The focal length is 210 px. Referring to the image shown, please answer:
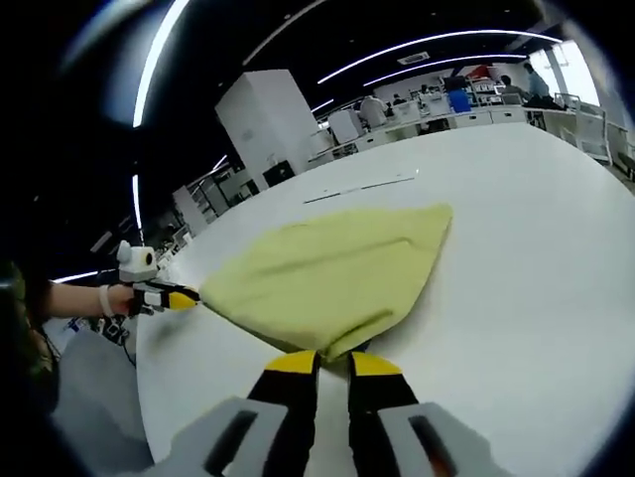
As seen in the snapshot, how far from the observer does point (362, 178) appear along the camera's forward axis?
49.4cm

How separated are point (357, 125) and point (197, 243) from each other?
213.2 cm

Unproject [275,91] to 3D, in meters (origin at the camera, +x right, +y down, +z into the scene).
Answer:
(-0.814, -2.401, 2.363)

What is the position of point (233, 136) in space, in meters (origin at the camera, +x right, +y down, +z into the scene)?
(-1.582, -1.912, 2.792)

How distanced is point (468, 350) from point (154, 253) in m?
0.458

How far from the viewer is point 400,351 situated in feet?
0.377

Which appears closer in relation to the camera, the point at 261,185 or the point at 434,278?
the point at 434,278

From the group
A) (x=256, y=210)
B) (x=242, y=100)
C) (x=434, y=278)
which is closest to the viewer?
(x=434, y=278)

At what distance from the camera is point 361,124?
2212mm

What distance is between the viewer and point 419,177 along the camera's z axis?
34.2 cm

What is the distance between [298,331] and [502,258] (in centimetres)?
17.0

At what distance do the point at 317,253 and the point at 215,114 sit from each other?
4254 millimetres

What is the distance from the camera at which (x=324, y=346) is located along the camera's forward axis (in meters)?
0.123

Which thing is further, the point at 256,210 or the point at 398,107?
the point at 398,107

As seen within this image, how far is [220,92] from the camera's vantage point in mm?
2347

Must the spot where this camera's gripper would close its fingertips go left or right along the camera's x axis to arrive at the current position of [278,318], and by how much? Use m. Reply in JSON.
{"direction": "left", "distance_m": 0.056}

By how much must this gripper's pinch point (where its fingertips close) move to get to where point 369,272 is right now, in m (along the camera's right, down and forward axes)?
(0.021, -0.039, 0.038)

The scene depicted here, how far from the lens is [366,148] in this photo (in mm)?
2101

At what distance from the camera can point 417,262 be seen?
0.151 meters

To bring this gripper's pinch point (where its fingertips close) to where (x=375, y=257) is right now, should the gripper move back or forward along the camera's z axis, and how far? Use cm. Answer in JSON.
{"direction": "forward", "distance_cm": 5.2}

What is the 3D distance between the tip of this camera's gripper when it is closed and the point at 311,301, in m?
0.052

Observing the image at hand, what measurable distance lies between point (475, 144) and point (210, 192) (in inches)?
246.89

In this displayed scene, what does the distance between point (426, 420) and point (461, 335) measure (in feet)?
0.242

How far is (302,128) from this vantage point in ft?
9.057

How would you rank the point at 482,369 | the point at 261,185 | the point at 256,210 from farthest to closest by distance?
the point at 261,185 > the point at 256,210 > the point at 482,369

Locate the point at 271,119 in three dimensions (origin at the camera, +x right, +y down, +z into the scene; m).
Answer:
(-0.797, -1.813, 2.352)

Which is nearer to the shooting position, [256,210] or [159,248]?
[256,210]
